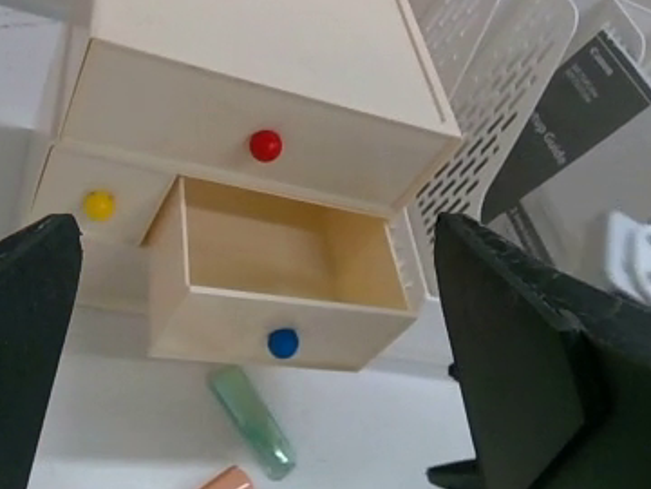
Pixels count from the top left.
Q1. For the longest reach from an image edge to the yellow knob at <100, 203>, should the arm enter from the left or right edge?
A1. right

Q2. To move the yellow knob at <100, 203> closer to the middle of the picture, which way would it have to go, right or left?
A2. right

